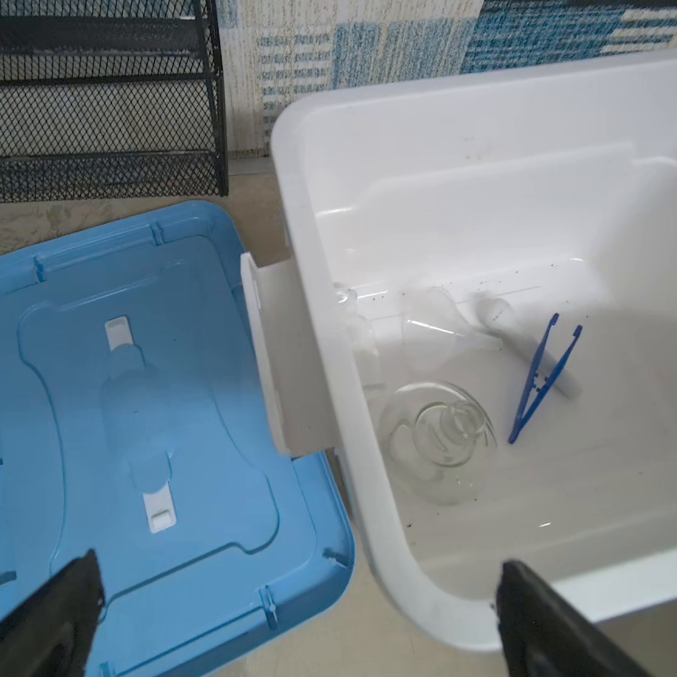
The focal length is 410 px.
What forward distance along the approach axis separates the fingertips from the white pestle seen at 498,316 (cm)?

27.3 centimeters

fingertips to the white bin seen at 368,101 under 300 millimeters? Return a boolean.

true

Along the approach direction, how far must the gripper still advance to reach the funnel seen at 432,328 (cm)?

26.5 centimeters

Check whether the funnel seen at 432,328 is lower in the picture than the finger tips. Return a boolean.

false

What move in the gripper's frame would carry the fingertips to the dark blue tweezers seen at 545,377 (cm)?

right by 21.0 centimeters, down by 8.2 centimeters, forward by 22.9 centimeters

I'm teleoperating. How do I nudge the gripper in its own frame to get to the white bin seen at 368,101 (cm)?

right by 4.0 centimeters, up by 10.2 centimeters, forward by 18.3 centimeters

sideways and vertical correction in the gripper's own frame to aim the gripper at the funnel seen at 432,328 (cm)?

right by 12.2 centimeters, down by 5.5 centimeters

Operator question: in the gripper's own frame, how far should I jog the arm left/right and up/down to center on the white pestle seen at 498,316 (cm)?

right by 18.3 centimeters, down by 4.8 centimeters

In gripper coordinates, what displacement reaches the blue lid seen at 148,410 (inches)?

left by 4.4 inches, down by 3.7 inches, forward by 8.1 inches

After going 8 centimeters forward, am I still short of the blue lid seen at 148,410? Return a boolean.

true

